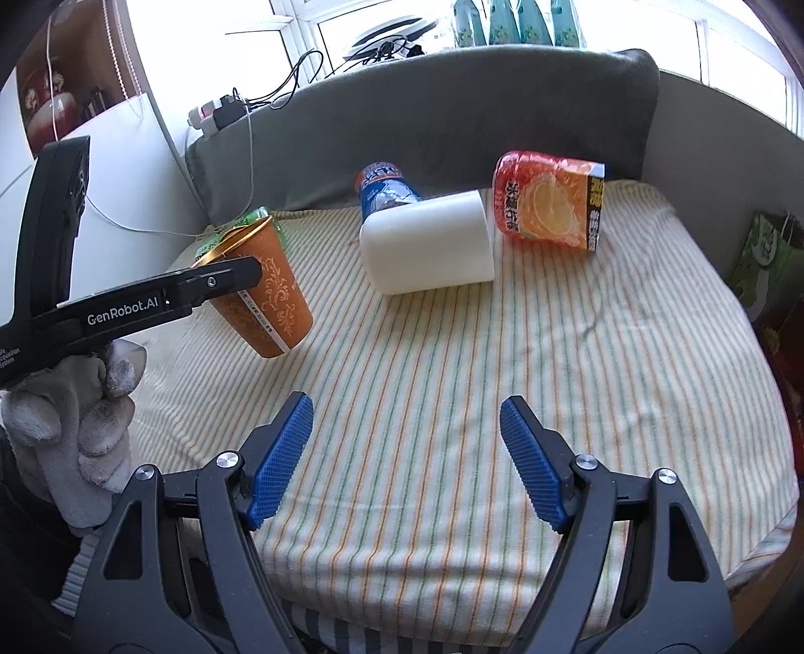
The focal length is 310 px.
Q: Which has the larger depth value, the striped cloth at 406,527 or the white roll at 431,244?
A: white roll
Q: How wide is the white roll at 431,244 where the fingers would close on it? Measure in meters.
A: 0.067
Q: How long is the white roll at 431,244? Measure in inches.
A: 3.8
